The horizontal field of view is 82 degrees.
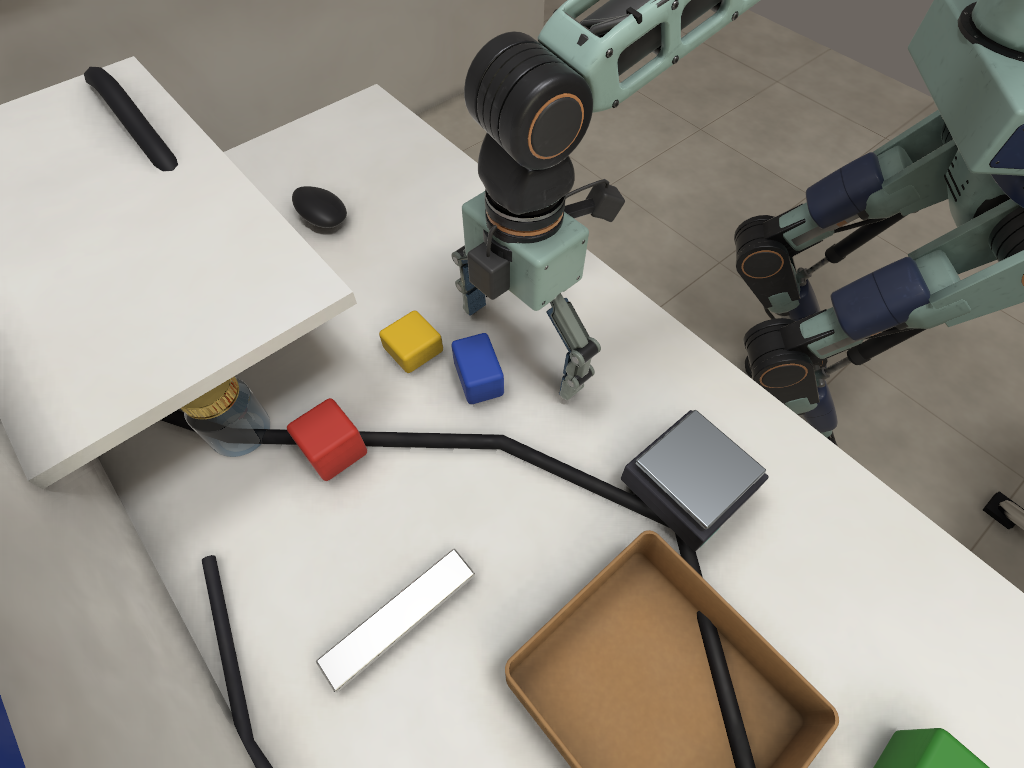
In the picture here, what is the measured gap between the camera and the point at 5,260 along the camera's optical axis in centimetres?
51.0

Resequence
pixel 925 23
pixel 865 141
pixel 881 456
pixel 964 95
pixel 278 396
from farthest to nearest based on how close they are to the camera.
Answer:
pixel 865 141
pixel 881 456
pixel 925 23
pixel 964 95
pixel 278 396

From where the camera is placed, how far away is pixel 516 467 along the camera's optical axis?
0.569 metres

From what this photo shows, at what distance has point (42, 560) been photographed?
0.350 metres

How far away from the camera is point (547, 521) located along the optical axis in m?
0.541

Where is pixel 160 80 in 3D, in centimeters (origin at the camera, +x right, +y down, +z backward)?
(-90.5, -78.2, -151.6)

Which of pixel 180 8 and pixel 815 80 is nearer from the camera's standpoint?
pixel 180 8

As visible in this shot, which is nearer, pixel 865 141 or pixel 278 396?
pixel 278 396

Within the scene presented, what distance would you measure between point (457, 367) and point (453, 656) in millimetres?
269

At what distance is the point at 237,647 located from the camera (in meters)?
0.484

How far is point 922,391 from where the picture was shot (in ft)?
4.914

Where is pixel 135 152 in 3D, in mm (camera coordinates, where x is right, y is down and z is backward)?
(-376, -231, -588)

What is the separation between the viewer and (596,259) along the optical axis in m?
0.715

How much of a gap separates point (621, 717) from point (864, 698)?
0.636 ft

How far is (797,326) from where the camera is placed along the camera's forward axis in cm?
100.1

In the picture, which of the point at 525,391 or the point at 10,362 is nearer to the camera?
the point at 10,362

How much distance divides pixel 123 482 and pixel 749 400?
623mm

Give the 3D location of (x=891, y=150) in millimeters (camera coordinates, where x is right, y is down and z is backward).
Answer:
(653, -402, -1013)

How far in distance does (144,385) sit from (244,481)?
0.152m

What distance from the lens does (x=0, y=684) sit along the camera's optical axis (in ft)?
0.821

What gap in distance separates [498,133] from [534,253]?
0.098m

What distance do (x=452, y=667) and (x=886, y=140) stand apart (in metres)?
2.324

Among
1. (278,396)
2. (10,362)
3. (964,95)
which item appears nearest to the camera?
(10,362)
